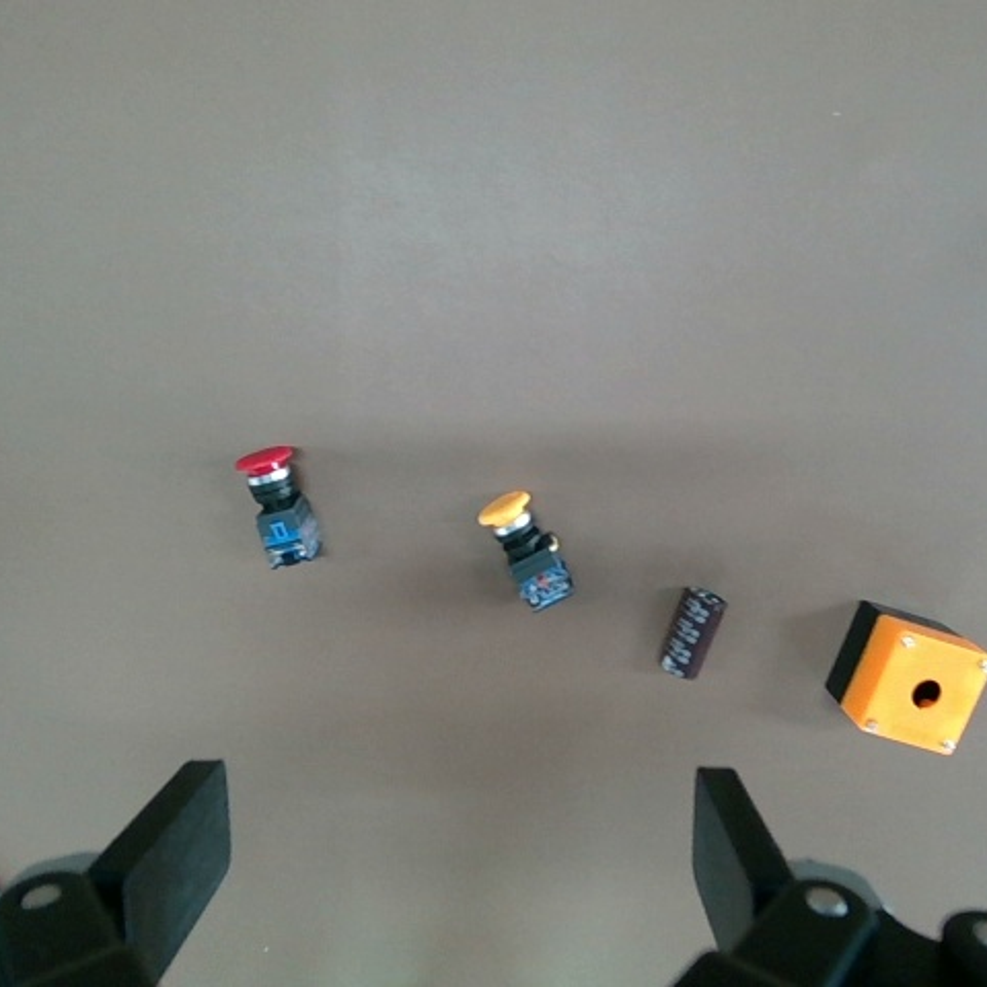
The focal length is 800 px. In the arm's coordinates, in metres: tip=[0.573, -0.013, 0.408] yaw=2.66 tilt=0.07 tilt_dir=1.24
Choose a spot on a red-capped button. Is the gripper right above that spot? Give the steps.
Red-capped button: at (258, 463)
Spot straight below the gripper: (493, 474)
Gap right in the picture ≈ -0.157 m
Gap up in the picture ≈ 0.015 m
Picture right, in the arm's axes = (cos(yaw), sin(yaw)) = (cos(2.66), sin(2.66)) = (-0.886, 0.463)
Picture up, in the arm's axes = (-sin(yaw), cos(yaw)) = (-0.463, -0.886)
Move = gap right · picture right + gap up · picture up = -0.157 · (-0.886, 0.463) + 0.015 · (-0.463, -0.886) = (0.132, -0.086) m
New position = tip + move = (0.573, -0.013) + (0.132, -0.086) = (0.705, -0.099) m
Distance to move = √(0.132² + (-0.086)²) = 0.158 m
Lined up (within 0.02 m)? 0.158 ≥ 0.02, so no
